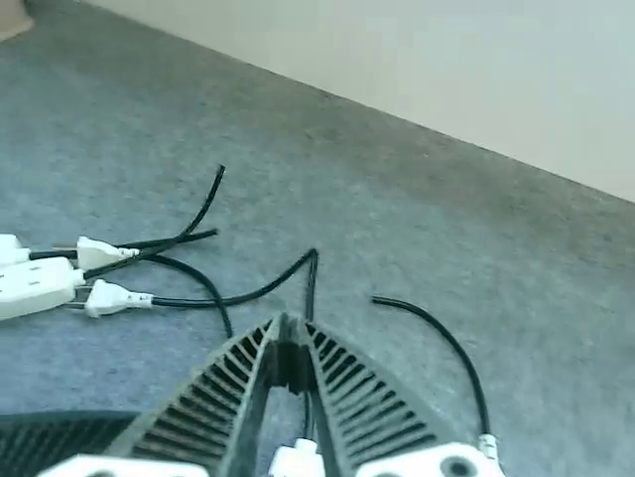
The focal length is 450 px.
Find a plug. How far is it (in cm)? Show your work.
Pixel: (38, 285)
Edges: (34, 260), (44, 309)
Apparent span = sqrt((44 - 34)^2 + (309 - 260)^2) = 50 px
Real span ≈ 3.3 cm
Distance from the camera = focal length * real span / apparent span = 450 * 3.3 / 50 = 29.7 cm
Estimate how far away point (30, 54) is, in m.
0.451
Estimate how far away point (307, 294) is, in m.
0.317
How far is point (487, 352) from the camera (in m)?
0.308
